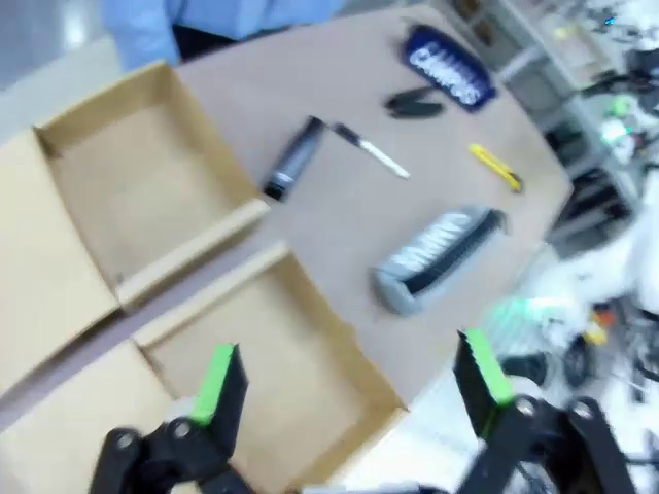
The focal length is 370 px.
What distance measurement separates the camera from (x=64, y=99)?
3.214 ft

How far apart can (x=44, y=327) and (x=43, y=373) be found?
11.0cm

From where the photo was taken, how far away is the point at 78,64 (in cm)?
104.4

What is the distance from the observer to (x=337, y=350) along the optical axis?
446 millimetres

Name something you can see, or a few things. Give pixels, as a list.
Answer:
- box (345, 323)

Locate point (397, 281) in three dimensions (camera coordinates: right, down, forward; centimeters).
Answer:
(8.7, 3.7, 47.0)

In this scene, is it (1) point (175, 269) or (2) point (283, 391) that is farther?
(2) point (283, 391)

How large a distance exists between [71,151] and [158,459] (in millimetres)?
463

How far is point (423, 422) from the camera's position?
65.0 centimetres

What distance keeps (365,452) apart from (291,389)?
0.389ft

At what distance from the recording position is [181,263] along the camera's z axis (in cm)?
33.9

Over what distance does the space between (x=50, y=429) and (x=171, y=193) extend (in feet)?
1.02

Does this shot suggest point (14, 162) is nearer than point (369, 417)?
Yes

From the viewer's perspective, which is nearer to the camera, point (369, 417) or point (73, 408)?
point (73, 408)

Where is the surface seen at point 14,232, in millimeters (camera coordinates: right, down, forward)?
(-304, -20, 269)

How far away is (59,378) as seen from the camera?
0.32 m

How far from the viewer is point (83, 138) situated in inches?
15.78

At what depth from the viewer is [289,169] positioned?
1.541 ft
